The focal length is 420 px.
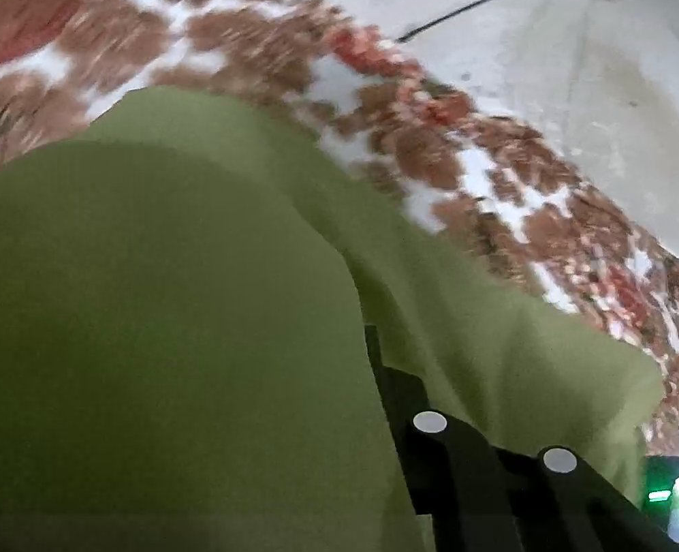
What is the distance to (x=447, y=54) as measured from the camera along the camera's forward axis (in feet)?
2.247

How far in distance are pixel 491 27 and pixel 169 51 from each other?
0.561 m

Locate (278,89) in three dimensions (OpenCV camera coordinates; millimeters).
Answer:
(-79, -235, 488)

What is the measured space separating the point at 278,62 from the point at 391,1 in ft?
0.978

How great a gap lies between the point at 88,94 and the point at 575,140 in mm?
839

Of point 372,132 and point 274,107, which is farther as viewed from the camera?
point 372,132

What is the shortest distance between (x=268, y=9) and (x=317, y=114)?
0.809 feet

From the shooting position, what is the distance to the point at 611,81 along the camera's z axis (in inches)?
24.48

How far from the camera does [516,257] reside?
0.562 m

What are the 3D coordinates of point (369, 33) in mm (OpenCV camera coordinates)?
(53, -435, 658)

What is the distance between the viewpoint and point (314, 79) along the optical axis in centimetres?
53.5

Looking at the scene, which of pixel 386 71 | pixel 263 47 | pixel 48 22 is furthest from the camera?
pixel 386 71

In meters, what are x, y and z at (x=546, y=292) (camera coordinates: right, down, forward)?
(0.299, 0.028, 0.552)

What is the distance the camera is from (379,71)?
612mm

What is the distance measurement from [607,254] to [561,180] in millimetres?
176

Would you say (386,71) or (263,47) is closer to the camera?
(263,47)

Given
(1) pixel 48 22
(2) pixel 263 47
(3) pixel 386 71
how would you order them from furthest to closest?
(3) pixel 386 71 → (2) pixel 263 47 → (1) pixel 48 22

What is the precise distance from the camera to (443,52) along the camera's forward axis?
2.241 feet

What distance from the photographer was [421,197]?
1.709 ft

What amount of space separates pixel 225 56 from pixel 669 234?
3.371ft

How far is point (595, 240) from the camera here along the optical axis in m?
0.696

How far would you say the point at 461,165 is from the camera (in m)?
0.619

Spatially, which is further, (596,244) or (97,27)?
(596,244)
